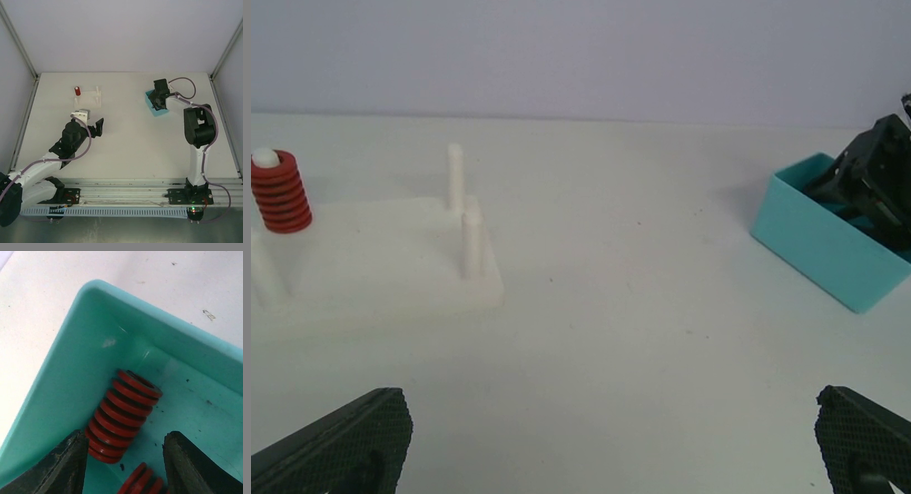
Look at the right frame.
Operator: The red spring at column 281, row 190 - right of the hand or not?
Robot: no
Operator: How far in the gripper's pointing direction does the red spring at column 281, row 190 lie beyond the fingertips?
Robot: 0.211 metres
